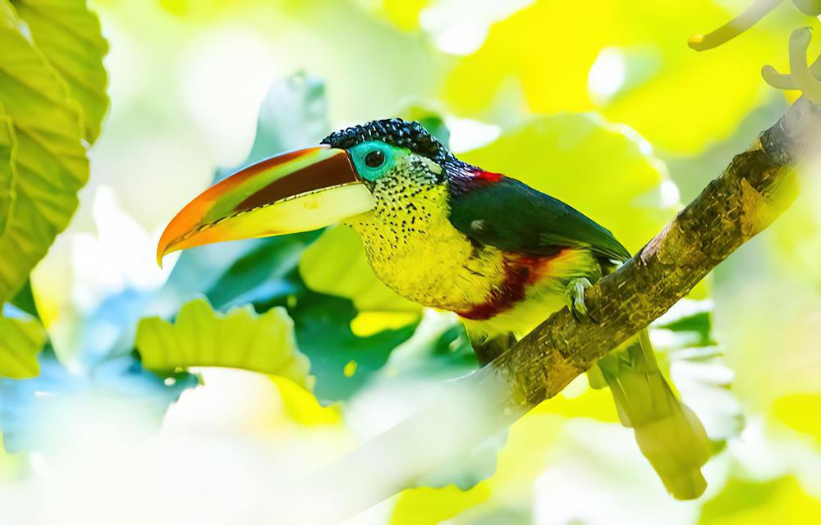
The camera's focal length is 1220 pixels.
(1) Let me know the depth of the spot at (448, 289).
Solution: Approximately 24.2 inches.
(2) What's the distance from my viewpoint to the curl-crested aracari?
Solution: Roughly 24.2 inches.
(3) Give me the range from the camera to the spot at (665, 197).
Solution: The camera is 26.7 inches from the spot at (665, 197).
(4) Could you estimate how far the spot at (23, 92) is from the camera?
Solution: I'd estimate 21.8 inches.
